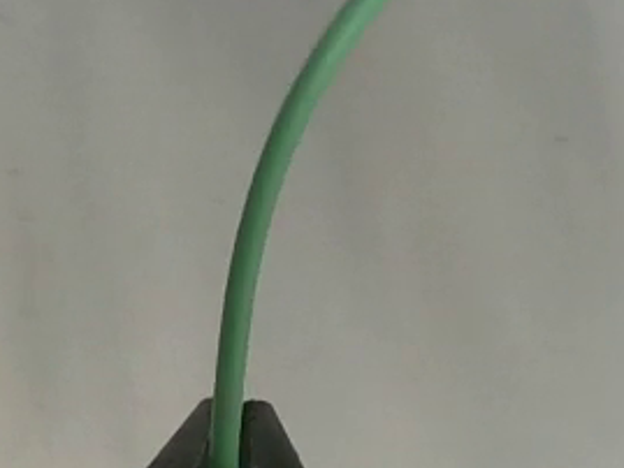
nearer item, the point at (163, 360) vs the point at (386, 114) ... the point at (163, 360)
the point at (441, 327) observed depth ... 0.480 m
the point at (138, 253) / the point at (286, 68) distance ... 0.126 m
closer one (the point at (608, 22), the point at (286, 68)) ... the point at (286, 68)
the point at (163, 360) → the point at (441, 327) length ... 0.159 m
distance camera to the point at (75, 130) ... 0.392 m
